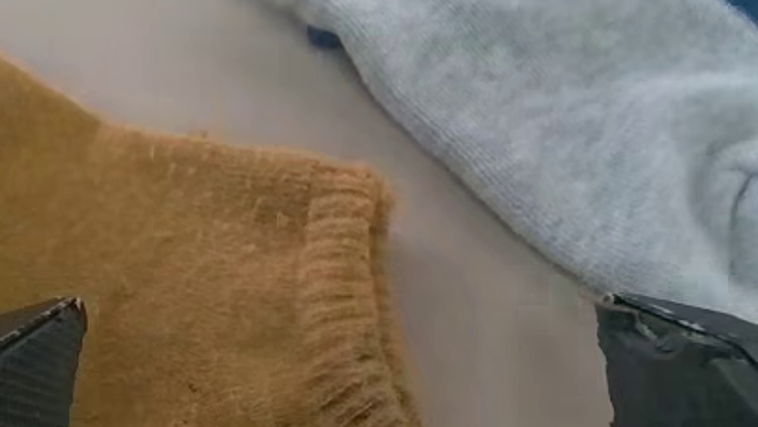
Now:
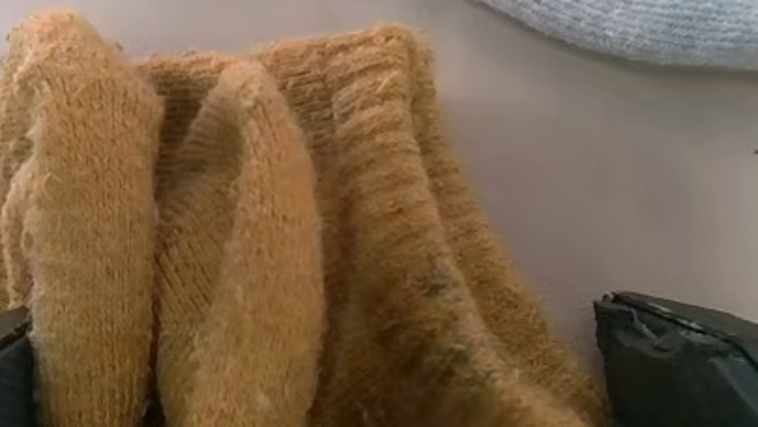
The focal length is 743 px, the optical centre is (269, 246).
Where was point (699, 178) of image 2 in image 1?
hidden
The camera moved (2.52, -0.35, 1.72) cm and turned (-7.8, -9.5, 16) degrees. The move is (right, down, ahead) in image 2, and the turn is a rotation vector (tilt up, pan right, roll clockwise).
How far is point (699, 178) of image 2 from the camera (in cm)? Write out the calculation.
In image 1: hidden, so can't triangulate
Depth by eye ≈ 10.6 cm
